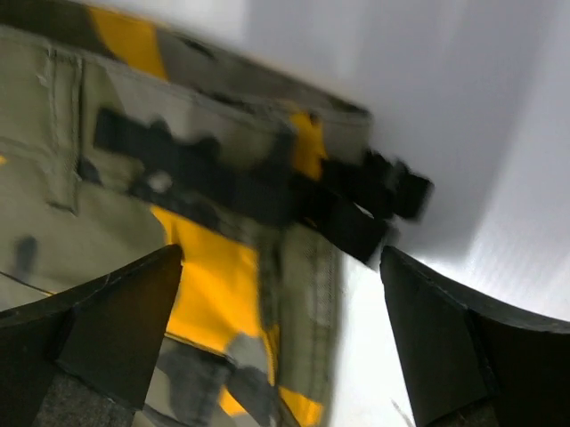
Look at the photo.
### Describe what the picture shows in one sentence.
A camouflage-patterned cloth item in grey-green, black and yellow-orange lies on a pale surface, with two dark gripper fingers reaching in from the bottom corners.

### Tell me the distance between the camera and the spot at pixel <465, 246>. [millimetres]
138

### Estimate the camera's range to the spot at pixel <553, 320>. [millimetres]
72

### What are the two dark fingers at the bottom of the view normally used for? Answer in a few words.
Gripping and picking things up

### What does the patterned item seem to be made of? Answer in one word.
Fabric

### The trousers at pixel <214, 267> from the spot at pixel <198, 265>, distance in millimetres?
7

### Along the viewing direction, how far away is the trousers at pixel <214, 267> in millimetres?
140

